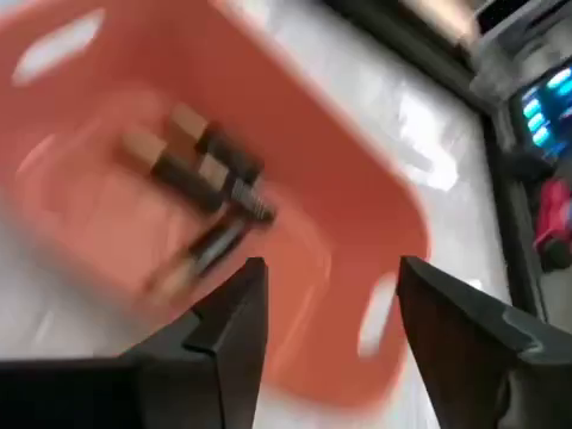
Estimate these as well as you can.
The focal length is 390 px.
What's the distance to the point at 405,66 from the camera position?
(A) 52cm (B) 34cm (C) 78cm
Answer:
B
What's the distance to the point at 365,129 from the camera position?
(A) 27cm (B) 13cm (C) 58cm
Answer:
A
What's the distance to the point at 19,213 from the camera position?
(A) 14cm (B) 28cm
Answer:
A
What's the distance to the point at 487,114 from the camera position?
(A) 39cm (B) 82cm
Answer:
A
